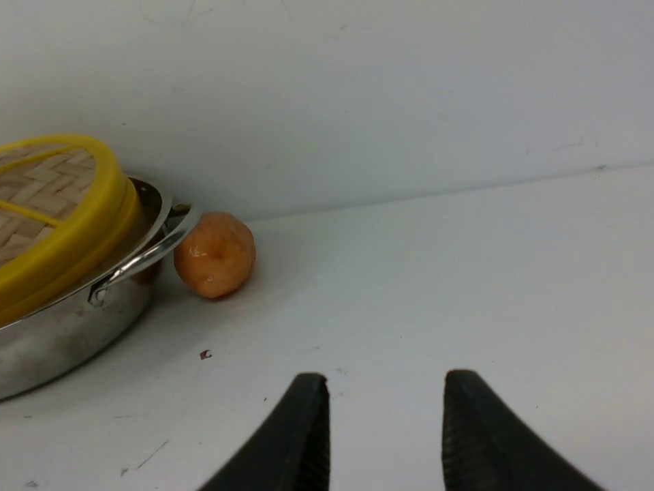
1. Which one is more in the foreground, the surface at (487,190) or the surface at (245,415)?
the surface at (245,415)
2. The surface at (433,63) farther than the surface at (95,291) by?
around 110 millimetres
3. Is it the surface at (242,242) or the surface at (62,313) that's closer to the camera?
the surface at (62,313)
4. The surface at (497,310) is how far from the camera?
around 410 millimetres
